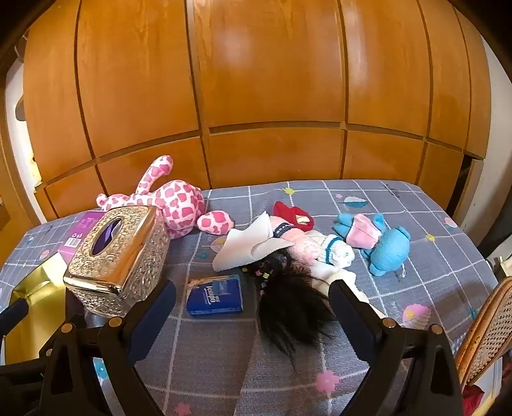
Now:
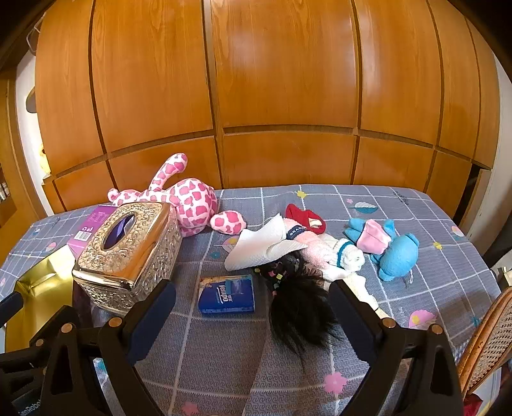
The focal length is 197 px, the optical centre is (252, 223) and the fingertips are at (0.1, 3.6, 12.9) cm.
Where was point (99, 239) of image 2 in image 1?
[87, 245]
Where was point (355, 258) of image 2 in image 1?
[343, 253]
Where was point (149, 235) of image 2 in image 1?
[135, 239]
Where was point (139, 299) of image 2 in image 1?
[128, 302]
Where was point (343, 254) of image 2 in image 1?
[331, 251]
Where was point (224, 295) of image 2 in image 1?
[211, 296]
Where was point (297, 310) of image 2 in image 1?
[284, 309]
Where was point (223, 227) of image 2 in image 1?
[210, 227]
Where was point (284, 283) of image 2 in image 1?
[271, 281]
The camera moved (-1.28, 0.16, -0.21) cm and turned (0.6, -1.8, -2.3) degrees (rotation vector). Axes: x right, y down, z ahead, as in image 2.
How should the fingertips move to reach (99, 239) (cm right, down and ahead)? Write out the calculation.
Match in image 1: (87, 245)
Lens distortion: too large to triangulate
Estimated depth ≈ 21.6 cm
Right of the camera ≈ -21.5 cm
Down from the camera ≈ 2.3 cm
Offset = (right, down, depth) − fingertips = (-21.5, 2.3, 21.6) − (0.1, 3.6, 12.9) = (-21.6, -1.3, 8.7) cm
Between the fingers? no
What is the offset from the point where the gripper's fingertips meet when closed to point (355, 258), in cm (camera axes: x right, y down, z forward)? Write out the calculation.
Match in image 1: (343, 253)
Lens distortion: too large to triangulate
Estimated depth ≈ 26.0 cm
Right of the camera ≈ 15.2 cm
Down from the camera ≈ 5.1 cm
Offset = (right, down, depth) − fingertips = (15.2, 5.1, 26.0) − (0.1, 3.6, 12.9) = (15.1, 1.5, 13.1) cm
Between the fingers? no
